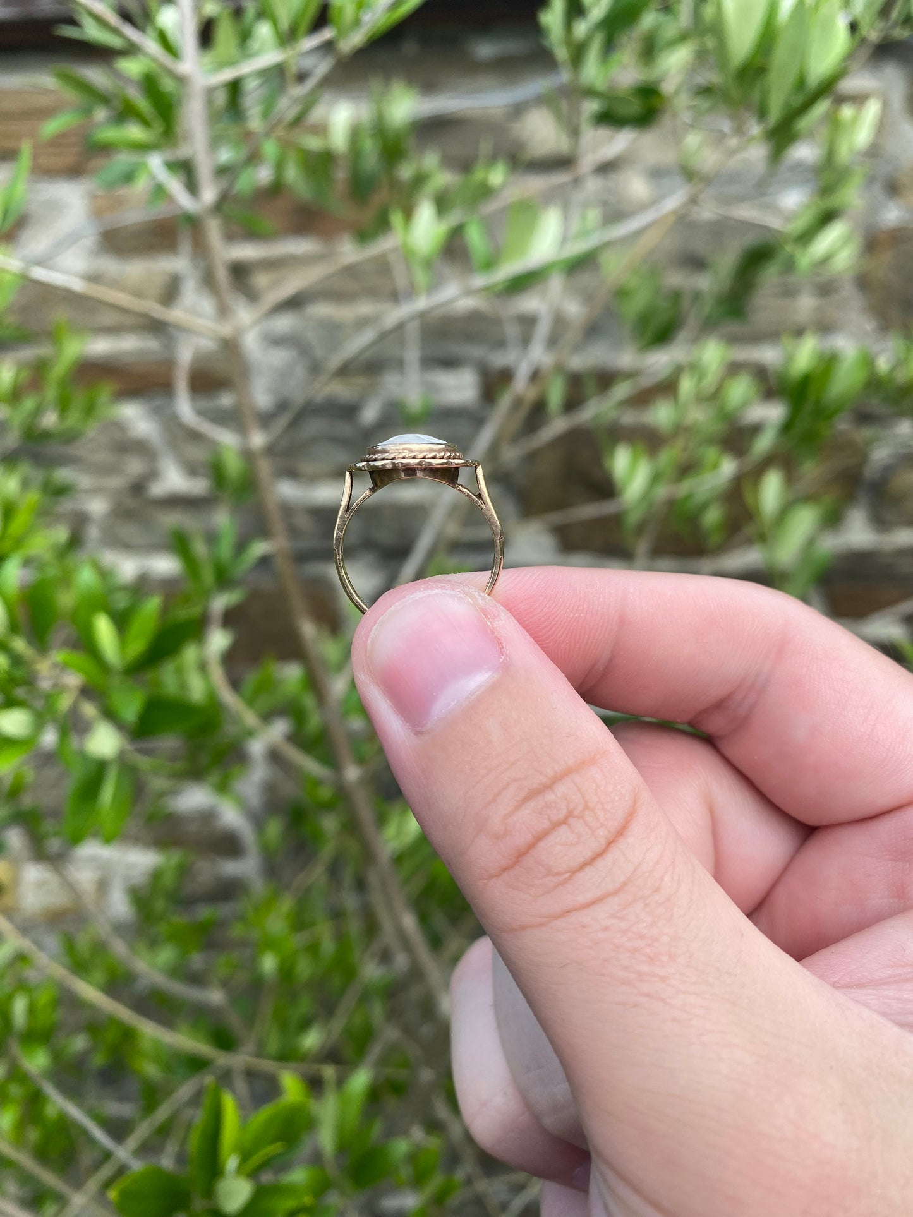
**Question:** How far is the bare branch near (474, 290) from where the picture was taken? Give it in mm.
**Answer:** Estimated at 272 millimetres.

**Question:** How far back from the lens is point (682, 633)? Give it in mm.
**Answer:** 252 millimetres from the camera.

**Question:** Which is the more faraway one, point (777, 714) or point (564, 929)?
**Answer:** Farther: point (777, 714)

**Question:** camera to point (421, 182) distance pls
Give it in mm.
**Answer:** I'd say 357 millimetres.

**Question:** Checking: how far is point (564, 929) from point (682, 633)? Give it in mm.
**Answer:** ~106 millimetres

